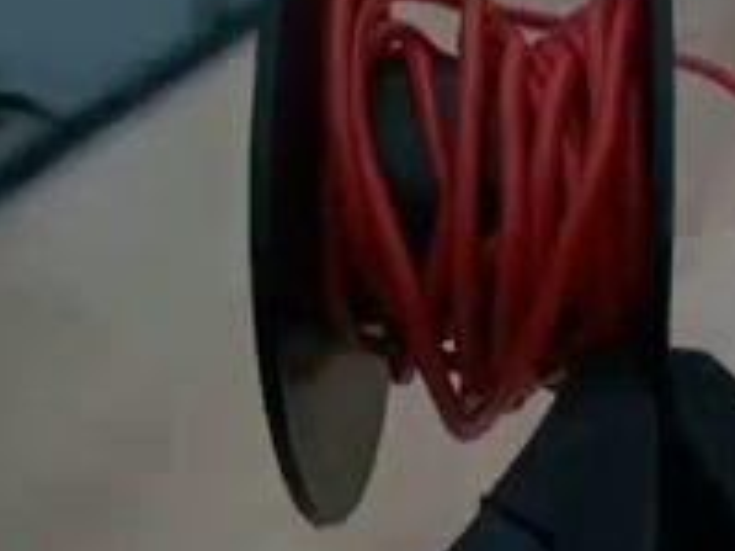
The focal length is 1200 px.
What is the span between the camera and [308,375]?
4.62 inches

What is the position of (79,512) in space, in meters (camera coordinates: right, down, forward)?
(-0.071, 0.059, 0.321)

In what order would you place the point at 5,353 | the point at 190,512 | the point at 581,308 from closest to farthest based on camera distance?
the point at 581,308
the point at 190,512
the point at 5,353

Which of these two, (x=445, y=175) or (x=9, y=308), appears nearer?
(x=445, y=175)

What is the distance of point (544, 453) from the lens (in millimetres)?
80

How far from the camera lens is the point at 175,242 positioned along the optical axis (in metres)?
0.404

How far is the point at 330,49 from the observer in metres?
0.116

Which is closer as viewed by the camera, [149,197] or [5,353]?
[5,353]

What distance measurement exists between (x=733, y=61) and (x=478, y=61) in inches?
16.96

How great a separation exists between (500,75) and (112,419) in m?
0.250

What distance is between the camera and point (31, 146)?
43.4cm

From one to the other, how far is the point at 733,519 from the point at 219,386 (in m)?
0.293

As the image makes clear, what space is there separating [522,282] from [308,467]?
2.8 centimetres

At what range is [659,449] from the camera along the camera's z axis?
0.082 metres

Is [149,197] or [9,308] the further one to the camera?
[149,197]

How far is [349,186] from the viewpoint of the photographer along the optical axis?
11.4 centimetres

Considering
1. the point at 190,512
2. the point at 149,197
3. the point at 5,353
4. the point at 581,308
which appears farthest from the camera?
the point at 149,197

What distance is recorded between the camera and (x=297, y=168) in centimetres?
11.4

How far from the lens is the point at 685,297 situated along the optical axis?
15.45 inches

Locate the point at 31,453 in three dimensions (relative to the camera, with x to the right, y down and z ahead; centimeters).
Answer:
(-8.7, 4.6, 33.5)

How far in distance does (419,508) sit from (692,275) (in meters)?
0.137

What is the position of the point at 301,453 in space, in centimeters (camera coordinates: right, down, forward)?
(-0.6, 1.7, 11.8)

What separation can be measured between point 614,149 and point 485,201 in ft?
0.045
